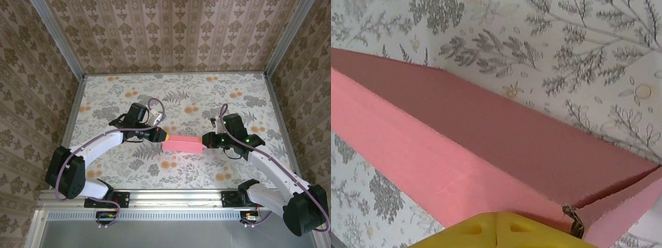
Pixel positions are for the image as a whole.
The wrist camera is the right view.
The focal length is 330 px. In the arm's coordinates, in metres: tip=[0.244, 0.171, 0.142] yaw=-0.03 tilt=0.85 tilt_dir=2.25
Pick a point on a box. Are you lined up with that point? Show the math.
Box: at (474, 131)
Spot straight below the gripper: (622, 189)
Offset right in the picture ≈ -0.025 m
Offset up in the picture ≈ 0.030 m
Picture right, in the arm's axes = (cos(yaw), sin(yaw)) = (cos(-0.03), sin(-0.03)) = (1.000, -0.030)
Picture up, in the arm's axes = (-sin(yaw), cos(yaw)) = (0.030, 1.000)
Move = offset right × picture right + offset up × picture up = -0.025 × (1.000, -0.030) + 0.030 × (0.030, 1.000) = (-0.024, 0.031) m
Goal = tip + move = (0.244, 0.171) + (-0.024, 0.031) = (0.220, 0.202) m
Distance to move = √((-0.024)² + 0.031²) = 0.039 m
Lined up (within 0.02 m)? 0.039 ≥ 0.02, so no
